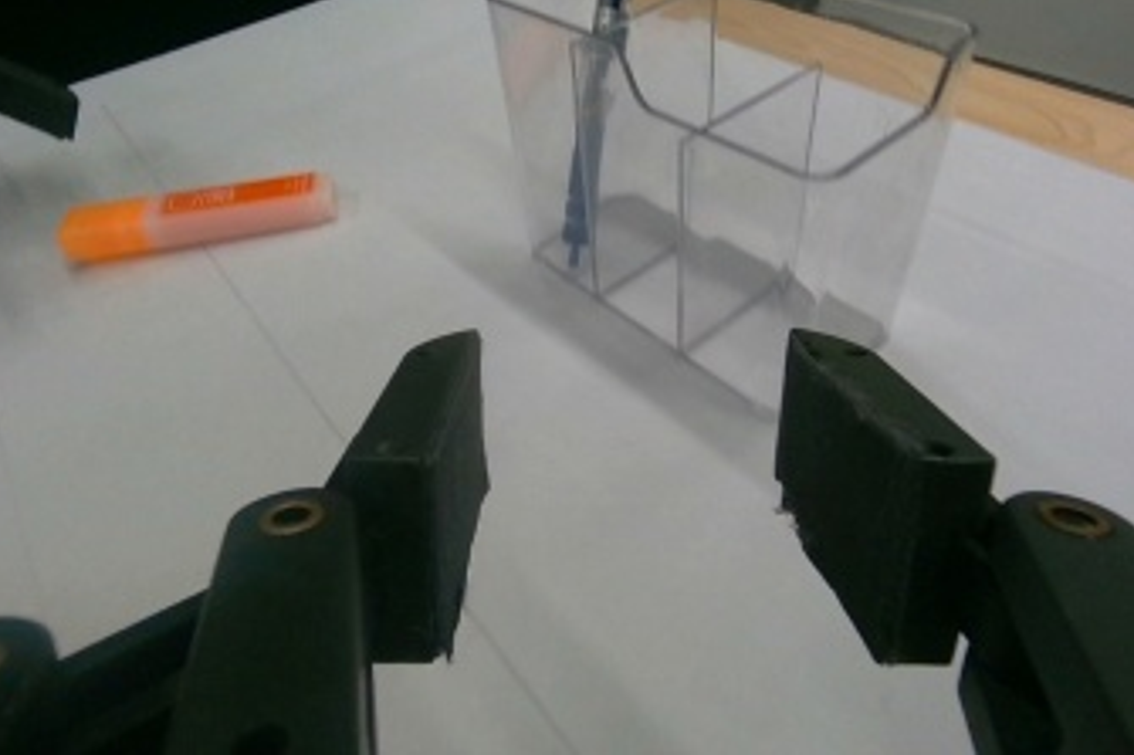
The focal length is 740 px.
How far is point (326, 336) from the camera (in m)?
0.27
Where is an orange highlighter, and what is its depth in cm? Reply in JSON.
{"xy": [123, 228], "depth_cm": 31.0}
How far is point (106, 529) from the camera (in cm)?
22.0
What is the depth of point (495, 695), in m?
0.17
